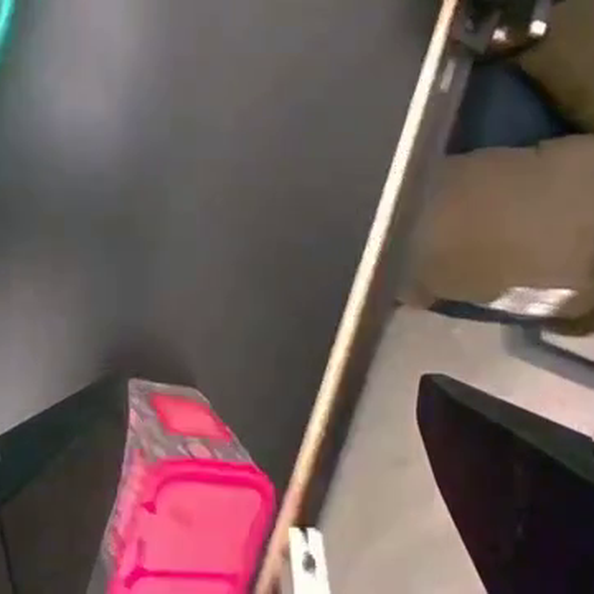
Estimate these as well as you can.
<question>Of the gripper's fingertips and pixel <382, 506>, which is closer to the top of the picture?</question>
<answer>The gripper's fingertips are closer to the top edge than pixel <382, 506>.</answer>
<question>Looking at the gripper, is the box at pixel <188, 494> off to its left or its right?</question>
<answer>Should be left.</answer>
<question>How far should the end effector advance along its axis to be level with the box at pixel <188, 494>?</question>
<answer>Looks like 4 centimetres.</answer>
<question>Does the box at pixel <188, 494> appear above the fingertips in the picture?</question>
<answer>No.</answer>
